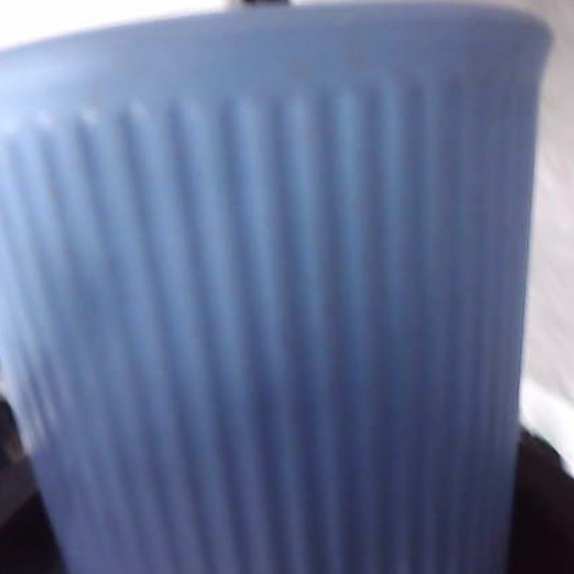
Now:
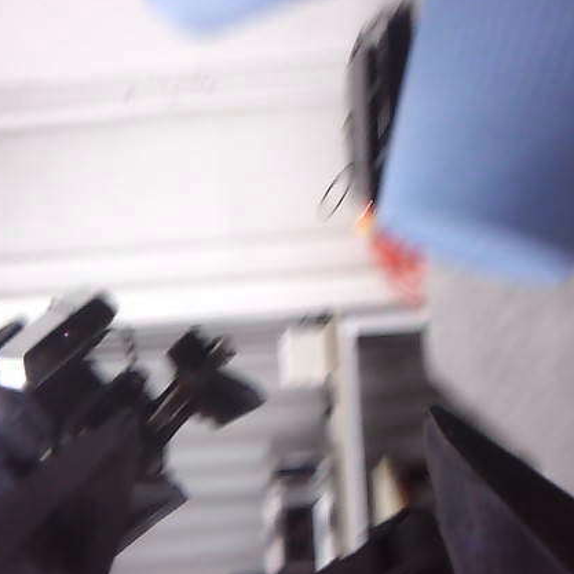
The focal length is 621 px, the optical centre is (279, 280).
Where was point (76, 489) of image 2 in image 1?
on the gripper
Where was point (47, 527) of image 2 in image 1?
on the gripper
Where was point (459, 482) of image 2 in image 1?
on the gripper
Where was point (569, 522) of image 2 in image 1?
on the gripper
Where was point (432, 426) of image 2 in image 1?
on the gripper
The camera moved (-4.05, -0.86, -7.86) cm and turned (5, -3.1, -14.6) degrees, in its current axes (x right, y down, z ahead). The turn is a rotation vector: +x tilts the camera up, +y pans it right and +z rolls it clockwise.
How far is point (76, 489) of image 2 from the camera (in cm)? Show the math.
In image 1: it moves with the camera, so can't triangulate
Depth ≈ 9.2 cm
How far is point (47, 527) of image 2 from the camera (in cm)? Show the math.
In image 1: it moves with the camera, so can't triangulate
Depth ≈ 8.4 cm
